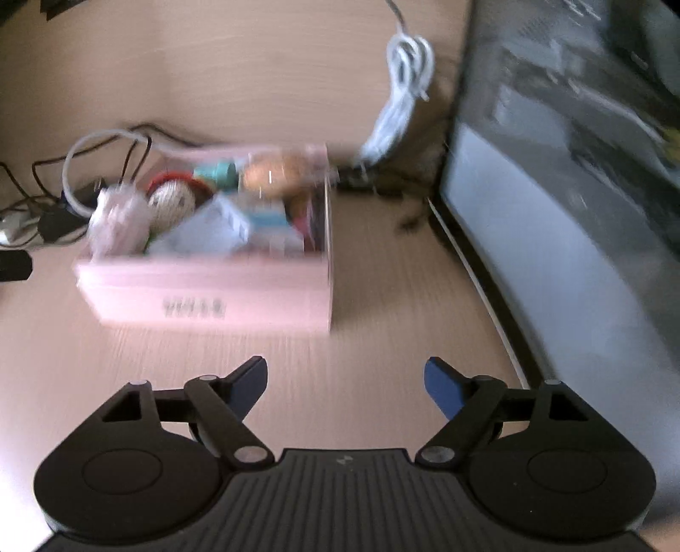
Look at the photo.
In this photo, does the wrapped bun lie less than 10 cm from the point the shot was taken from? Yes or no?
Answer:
no
